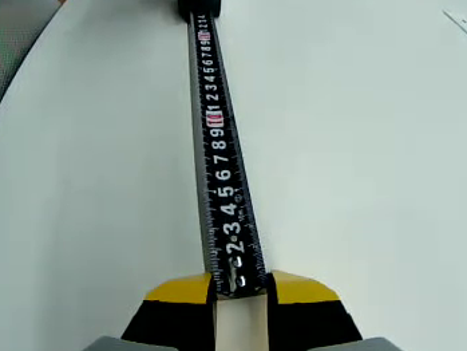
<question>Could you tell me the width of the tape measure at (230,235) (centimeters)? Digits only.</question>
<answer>2.4</answer>
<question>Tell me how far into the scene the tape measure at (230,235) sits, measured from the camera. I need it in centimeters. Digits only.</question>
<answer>12.2</answer>
